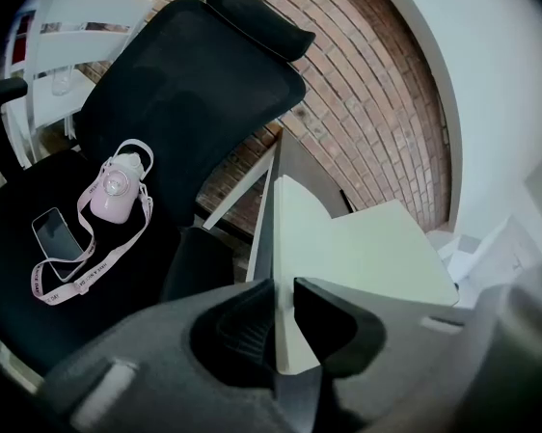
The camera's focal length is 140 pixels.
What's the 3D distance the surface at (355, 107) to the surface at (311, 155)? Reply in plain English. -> The straight-line distance between the surface at (355, 107) and the surface at (311, 155) is 27.3 cm.
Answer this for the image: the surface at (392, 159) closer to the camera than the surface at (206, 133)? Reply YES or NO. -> NO
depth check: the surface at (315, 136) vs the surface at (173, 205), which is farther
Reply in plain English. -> As for the surface at (315, 136) and the surface at (173, 205), the farther away is the surface at (315, 136).
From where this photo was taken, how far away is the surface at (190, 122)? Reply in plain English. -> The distance between the lens and the surface at (190, 122) is 28.7 cm.
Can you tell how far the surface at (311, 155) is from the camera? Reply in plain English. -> In this image, the depth of the surface at (311, 155) is roughly 57.9 cm.
